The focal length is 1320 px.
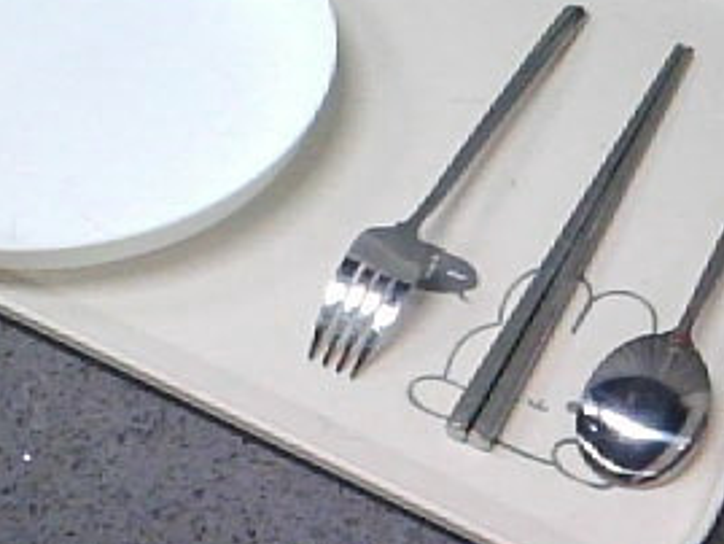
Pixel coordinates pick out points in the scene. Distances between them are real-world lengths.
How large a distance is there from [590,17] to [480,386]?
0.572ft

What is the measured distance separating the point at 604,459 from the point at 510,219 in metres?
0.10

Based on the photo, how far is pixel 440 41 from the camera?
19.18 inches

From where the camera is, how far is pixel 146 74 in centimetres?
46.9

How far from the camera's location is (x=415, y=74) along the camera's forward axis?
0.48 m

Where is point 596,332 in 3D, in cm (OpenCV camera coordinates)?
(7.2, 1.9, 40.5)

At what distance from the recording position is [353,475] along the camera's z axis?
1.184 feet

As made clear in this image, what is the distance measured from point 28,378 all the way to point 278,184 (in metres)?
0.10

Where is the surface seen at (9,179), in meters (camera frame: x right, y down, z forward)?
(-0.113, -0.029, 0.440)

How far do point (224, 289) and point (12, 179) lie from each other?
0.269 ft

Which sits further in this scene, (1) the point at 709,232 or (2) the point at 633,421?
(1) the point at 709,232

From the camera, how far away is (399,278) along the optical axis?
41.0cm

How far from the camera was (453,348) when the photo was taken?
40.2cm

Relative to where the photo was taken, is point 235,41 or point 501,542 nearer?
point 501,542

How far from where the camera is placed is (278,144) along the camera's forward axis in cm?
43.2

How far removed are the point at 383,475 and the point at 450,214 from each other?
0.333 ft

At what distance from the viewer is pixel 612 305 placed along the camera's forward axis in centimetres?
41.2

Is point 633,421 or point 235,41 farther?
point 235,41

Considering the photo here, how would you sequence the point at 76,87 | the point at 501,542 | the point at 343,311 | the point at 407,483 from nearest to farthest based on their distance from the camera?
the point at 501,542 → the point at 407,483 → the point at 343,311 → the point at 76,87

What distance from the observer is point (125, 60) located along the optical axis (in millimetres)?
473

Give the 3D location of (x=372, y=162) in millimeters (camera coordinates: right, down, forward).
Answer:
(4, -36, 449)

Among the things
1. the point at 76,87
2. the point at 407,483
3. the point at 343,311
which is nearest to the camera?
the point at 407,483

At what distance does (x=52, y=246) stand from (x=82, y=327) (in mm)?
26
